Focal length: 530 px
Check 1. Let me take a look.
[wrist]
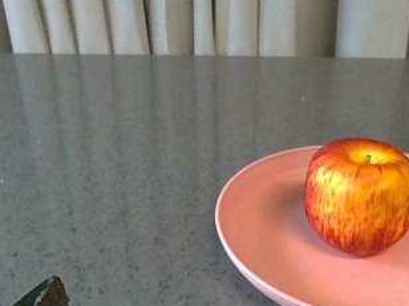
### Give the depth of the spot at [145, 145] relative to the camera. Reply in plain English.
19.3 inches or so.

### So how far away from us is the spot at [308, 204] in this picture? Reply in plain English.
Roughly 13.1 inches.

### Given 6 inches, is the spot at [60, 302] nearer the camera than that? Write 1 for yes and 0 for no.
1

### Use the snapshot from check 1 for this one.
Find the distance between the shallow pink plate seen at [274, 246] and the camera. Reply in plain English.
The depth is 13.5 inches.

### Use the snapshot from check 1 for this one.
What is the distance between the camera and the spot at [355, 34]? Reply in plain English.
That's 27.6 inches.

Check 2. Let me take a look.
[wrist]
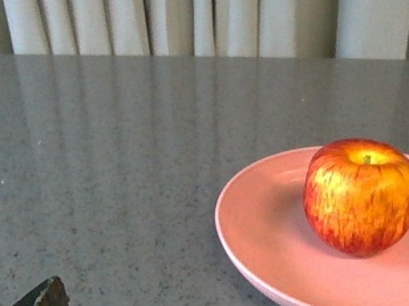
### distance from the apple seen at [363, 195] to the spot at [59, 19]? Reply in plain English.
I get 21.2 inches.

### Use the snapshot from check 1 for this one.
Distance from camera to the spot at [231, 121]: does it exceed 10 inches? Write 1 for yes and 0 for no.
1

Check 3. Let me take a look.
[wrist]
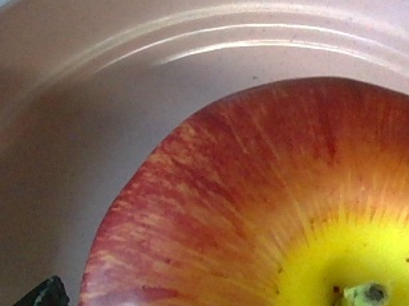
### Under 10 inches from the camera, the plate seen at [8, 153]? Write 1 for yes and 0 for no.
1

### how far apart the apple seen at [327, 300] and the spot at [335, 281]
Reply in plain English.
It's about 0.1 inches.

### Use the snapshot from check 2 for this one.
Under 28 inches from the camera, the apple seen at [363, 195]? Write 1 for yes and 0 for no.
1

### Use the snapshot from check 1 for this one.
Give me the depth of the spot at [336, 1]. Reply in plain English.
Maybe 27.6 inches.

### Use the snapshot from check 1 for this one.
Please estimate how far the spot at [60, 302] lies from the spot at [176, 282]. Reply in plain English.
Around 9.2 inches, point to point.

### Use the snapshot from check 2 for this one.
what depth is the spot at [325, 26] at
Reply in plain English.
About 28.2 inches from the camera.

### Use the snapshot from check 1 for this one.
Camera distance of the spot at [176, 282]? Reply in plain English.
The camera is 12.6 inches from the spot at [176, 282].

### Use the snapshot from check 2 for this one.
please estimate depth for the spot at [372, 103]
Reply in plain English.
The camera is 22.7 inches from the spot at [372, 103].

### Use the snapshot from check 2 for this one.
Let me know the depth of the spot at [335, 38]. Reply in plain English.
28.7 inches.

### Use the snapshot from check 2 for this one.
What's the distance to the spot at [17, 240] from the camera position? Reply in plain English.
Looks like 14.3 inches.

